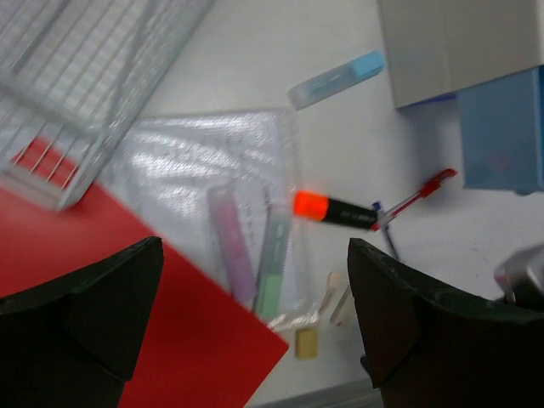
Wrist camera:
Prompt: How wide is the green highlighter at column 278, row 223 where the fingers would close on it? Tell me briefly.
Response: About 1.0 in, judging by the image.

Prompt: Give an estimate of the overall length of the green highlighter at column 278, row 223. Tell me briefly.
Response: Best guess, 4.7 in.

